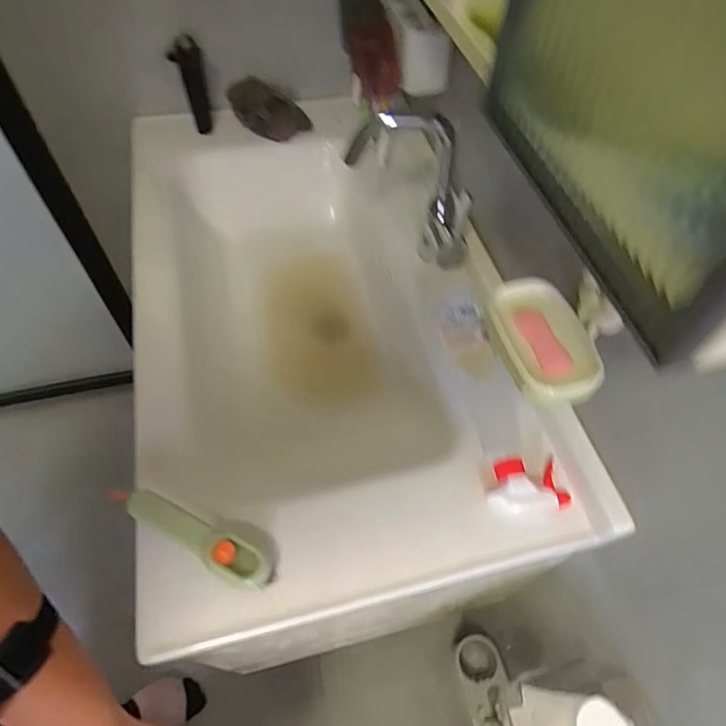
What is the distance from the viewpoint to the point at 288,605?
0.504m

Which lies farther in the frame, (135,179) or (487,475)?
(135,179)

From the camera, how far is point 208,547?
0.495 meters

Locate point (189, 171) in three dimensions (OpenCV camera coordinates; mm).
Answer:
(-342, -376, 998)

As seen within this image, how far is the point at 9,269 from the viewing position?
1.225 metres

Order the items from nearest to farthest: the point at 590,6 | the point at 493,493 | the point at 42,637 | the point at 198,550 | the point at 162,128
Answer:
1. the point at 590,6
2. the point at 42,637
3. the point at 198,550
4. the point at 493,493
5. the point at 162,128

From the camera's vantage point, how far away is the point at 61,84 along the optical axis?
0.869 meters

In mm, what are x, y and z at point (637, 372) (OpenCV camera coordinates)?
(282, 10, 521)

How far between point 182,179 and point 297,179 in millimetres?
254

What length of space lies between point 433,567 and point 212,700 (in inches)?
49.26

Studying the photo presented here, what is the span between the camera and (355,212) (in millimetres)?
938

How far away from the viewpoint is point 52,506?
4.682ft

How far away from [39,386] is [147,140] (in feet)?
3.129

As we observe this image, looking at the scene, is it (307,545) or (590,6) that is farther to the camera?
(307,545)

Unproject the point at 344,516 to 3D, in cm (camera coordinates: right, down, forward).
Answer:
(-2.0, 16.8, 55.5)

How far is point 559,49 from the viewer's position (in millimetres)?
372

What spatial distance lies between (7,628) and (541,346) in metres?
0.513

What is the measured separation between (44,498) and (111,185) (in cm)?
92.7

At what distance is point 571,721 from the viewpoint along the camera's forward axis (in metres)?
0.552

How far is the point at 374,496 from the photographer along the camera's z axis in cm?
56.8

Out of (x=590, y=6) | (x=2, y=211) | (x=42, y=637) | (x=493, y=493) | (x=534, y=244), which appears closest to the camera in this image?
(x=590, y=6)

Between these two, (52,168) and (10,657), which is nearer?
(10,657)

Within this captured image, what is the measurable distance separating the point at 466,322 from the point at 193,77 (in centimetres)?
64.5
